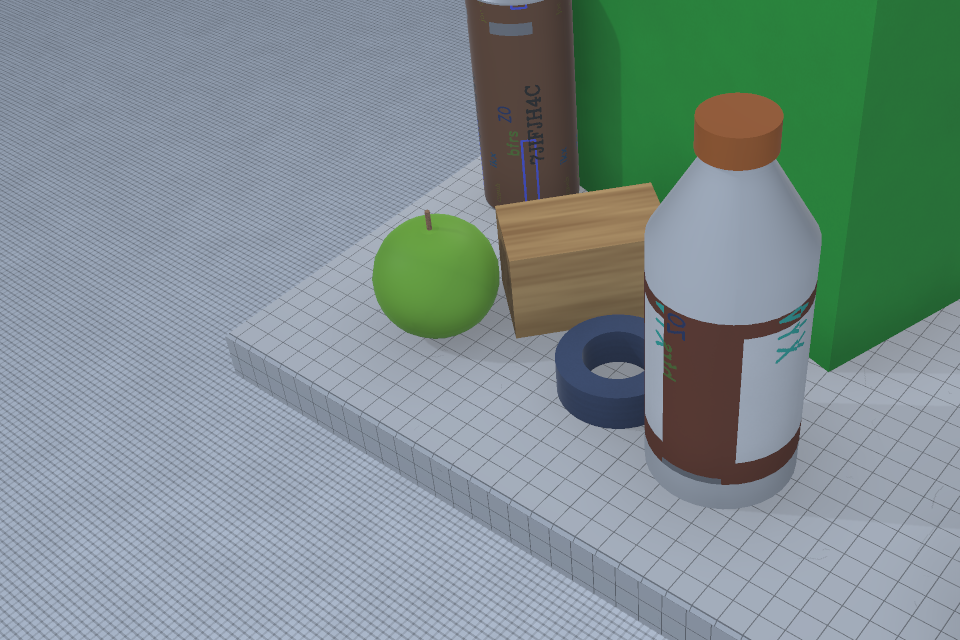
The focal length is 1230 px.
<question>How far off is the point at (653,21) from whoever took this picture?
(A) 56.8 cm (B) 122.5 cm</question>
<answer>A</answer>
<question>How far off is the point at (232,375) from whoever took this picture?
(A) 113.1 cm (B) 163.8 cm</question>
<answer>B</answer>
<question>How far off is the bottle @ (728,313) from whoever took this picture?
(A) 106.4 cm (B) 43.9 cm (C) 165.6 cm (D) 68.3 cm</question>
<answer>B</answer>
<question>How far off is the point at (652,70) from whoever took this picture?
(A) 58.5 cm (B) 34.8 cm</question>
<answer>A</answer>
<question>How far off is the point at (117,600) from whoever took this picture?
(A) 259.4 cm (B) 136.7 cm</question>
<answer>B</answer>
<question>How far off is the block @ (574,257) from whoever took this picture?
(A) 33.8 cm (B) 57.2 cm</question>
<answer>B</answer>
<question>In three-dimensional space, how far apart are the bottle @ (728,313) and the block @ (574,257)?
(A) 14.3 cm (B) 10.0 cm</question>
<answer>A</answer>
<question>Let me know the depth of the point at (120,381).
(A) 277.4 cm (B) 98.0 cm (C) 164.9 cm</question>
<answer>C</answer>
